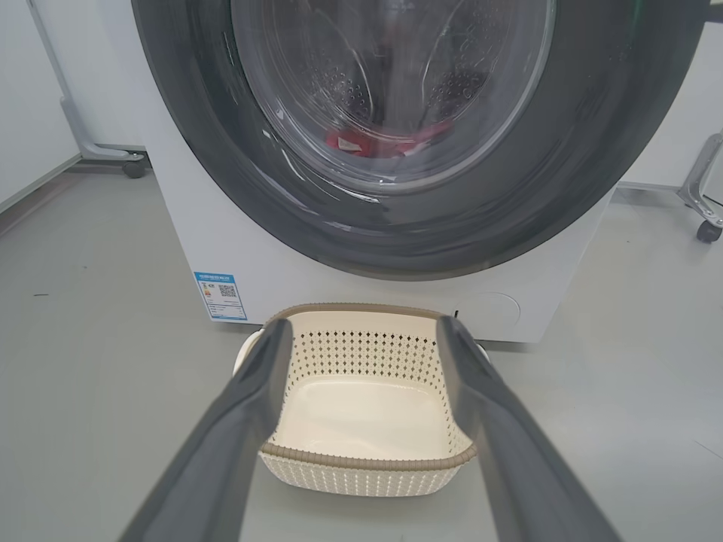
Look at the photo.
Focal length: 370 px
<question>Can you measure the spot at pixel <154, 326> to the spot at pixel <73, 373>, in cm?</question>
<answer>approximately 11 cm</answer>
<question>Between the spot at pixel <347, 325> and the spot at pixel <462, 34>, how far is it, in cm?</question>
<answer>approximately 34 cm</answer>
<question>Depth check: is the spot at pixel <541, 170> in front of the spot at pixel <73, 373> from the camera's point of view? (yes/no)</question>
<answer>yes</answer>
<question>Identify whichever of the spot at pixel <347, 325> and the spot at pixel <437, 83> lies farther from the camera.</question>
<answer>the spot at pixel <347, 325></answer>
